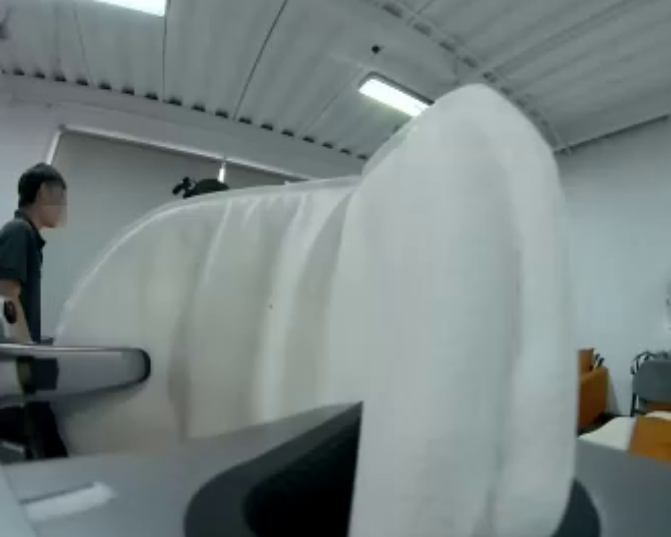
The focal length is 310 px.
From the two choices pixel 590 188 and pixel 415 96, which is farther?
pixel 590 188

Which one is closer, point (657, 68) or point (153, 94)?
point (657, 68)

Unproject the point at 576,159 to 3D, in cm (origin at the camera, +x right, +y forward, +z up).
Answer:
(236.6, 237.1, 110.1)

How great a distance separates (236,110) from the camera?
2.86 meters

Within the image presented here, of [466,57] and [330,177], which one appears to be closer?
[466,57]

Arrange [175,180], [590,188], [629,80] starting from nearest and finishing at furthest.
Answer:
[629,80] → [590,188] → [175,180]

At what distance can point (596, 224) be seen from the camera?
220.4cm

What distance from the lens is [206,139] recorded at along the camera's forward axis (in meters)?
2.96

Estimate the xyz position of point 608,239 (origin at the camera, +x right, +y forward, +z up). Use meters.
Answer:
(2.442, 2.093, 0.255)

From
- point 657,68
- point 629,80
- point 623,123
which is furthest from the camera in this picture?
point 623,123

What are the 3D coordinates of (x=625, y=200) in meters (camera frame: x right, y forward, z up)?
(2.533, 1.943, 0.603)

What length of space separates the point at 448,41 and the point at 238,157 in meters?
2.27

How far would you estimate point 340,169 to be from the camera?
3.57 meters

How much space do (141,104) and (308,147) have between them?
1779 millimetres

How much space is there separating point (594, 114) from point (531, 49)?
1161 mm

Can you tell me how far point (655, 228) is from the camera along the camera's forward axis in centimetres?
169.8

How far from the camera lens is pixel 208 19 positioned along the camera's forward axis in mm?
1734

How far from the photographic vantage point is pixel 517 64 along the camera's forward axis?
1778 millimetres

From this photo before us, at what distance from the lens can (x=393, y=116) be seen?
2763 millimetres

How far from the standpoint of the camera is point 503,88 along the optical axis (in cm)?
208.2

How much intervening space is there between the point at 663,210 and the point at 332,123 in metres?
3.20

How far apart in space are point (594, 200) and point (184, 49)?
149.24 inches

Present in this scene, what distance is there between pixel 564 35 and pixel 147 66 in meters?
3.23
